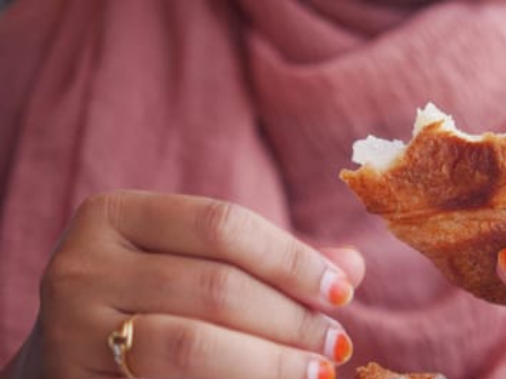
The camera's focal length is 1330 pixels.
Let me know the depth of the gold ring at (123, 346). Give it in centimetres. Approximately 47.5 cm.
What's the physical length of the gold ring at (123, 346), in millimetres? 19 mm.
